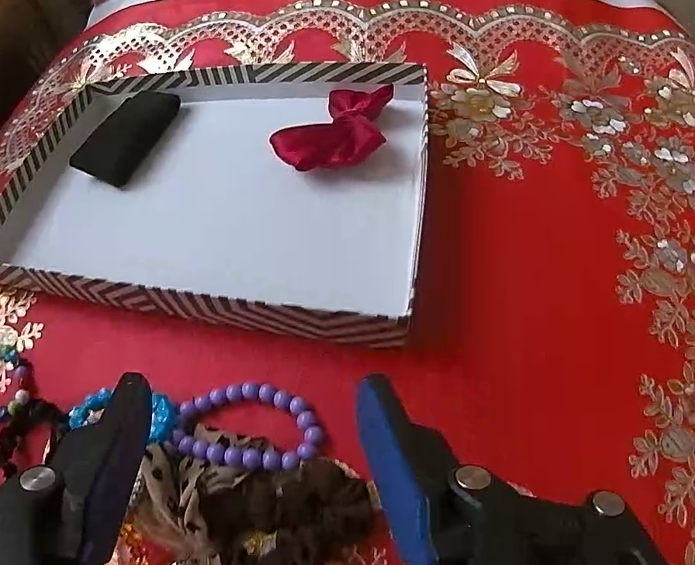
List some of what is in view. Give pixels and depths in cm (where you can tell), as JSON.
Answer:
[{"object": "red satin bow", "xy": [330, 136], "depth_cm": 32.4}, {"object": "leopard-print bow", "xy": [242, 528], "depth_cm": 19.7}, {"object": "black pouch", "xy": [126, 146], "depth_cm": 34.7}, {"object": "shallow striped tray", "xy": [211, 304], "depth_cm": 24.7}, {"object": "purple bead bracelet", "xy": [254, 428]}]

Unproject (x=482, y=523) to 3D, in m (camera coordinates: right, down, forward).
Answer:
(0.024, 0.039, 0.070)

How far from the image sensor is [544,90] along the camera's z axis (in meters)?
0.374

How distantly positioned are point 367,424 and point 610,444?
7.07 inches

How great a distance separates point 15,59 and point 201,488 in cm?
72.3

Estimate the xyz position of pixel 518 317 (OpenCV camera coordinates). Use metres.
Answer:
(0.098, 0.020, 0.261)

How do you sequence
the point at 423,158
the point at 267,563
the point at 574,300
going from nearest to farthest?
the point at 267,563, the point at 574,300, the point at 423,158

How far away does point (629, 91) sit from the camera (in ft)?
1.193

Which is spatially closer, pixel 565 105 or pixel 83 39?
pixel 565 105

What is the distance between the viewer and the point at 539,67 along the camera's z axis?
1.264ft

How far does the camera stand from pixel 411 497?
3.13 inches

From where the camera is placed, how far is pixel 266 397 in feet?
0.786

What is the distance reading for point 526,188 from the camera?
1.027ft

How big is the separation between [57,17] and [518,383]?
85.6 cm

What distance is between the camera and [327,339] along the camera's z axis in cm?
25.6

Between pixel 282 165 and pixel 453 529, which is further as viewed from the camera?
pixel 282 165

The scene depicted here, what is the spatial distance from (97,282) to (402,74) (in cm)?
27.2

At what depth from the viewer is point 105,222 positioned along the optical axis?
0.329 meters
